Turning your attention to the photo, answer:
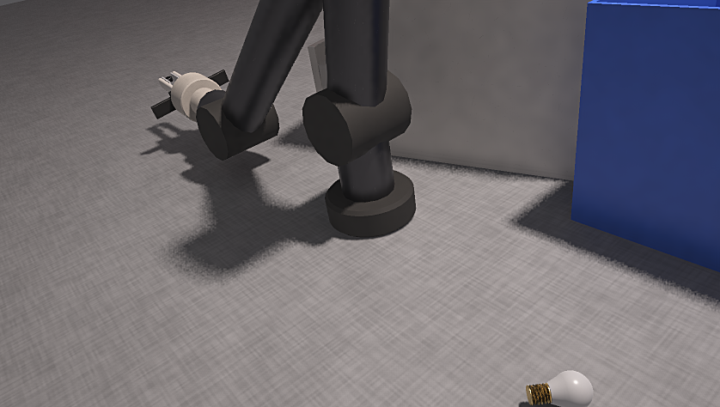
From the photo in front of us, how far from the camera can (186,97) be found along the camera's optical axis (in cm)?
79.5

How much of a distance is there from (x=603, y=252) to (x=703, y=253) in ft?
0.262

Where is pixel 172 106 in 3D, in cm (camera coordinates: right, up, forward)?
(-30.1, 15.6, 83.1)

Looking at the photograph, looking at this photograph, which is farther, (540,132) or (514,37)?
(540,132)

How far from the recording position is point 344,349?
1.453 feet

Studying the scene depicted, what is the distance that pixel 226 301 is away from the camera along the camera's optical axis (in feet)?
1.703

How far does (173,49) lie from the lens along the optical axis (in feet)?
5.088

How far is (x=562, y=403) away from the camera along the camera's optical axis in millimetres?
355

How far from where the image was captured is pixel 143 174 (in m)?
0.810

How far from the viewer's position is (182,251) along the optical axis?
60.9 cm

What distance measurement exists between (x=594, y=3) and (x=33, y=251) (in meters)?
0.690

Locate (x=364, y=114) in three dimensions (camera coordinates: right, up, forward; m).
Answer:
(0.005, 0.087, 0.511)

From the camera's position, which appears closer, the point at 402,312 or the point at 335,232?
the point at 402,312

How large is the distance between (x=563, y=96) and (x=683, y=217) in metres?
0.182

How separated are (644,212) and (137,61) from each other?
1413 mm

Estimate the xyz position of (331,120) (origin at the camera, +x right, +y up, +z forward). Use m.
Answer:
(-0.029, 0.082, 0.516)

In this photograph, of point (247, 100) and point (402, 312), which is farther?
point (247, 100)

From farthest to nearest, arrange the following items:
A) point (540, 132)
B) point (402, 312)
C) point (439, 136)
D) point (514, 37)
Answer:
point (439, 136) > point (540, 132) > point (514, 37) > point (402, 312)

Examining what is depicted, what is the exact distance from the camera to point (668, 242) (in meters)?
0.479

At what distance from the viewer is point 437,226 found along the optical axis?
576 mm

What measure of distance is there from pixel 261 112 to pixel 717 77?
0.482m

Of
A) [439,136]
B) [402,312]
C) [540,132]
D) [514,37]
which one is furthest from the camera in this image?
[439,136]

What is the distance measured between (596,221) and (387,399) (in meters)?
0.288
